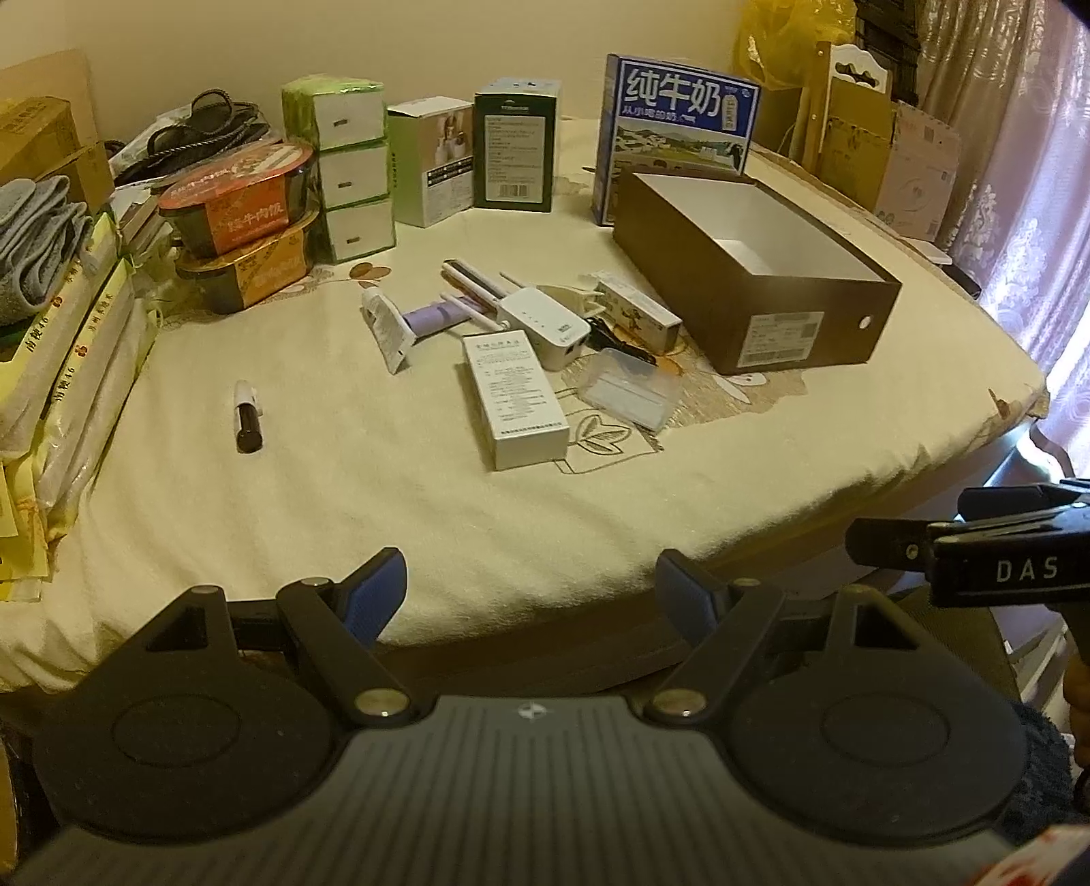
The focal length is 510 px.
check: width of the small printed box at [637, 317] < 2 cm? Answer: Nope.
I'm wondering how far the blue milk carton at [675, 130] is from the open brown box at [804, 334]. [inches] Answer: Somewhere around 15.3 in.
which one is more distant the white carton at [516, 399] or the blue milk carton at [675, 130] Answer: Looks like the blue milk carton.
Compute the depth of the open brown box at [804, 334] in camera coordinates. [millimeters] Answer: 483 mm, roughly.
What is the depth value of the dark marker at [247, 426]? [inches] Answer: 15.8 in from the camera.
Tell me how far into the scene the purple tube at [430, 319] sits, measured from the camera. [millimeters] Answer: 519 mm, roughly.
